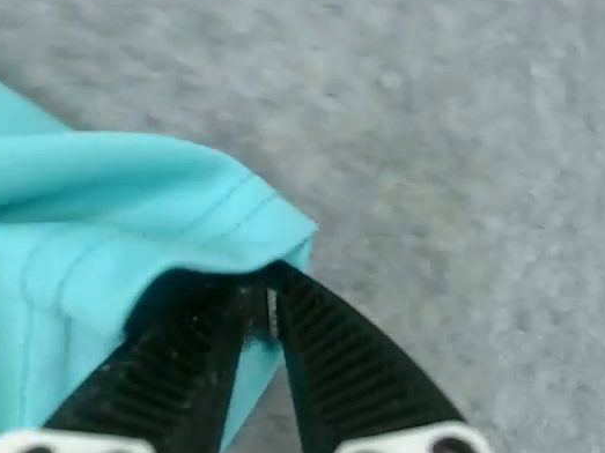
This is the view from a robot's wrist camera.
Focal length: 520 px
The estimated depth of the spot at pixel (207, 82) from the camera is 13.5 centimeters.
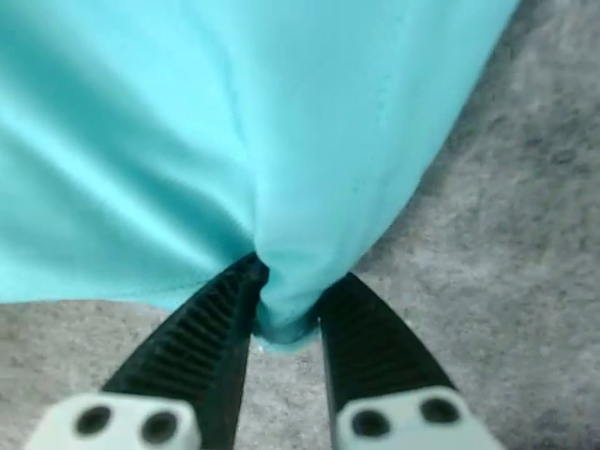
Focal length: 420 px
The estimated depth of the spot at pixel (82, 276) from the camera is 13.2 centimeters.
